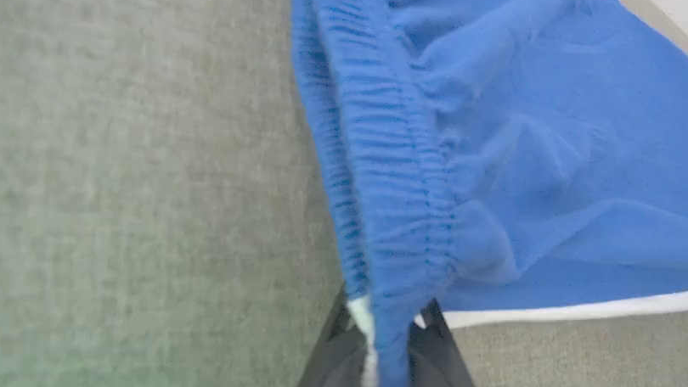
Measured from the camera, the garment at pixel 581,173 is 0.145 m away.
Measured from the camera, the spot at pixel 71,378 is 0.078 m away.
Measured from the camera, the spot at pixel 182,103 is 0.099 m away.
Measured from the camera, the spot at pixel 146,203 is 0.090 m away.
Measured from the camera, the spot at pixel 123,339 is 0.082 m away.
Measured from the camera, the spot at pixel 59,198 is 0.083 m away.
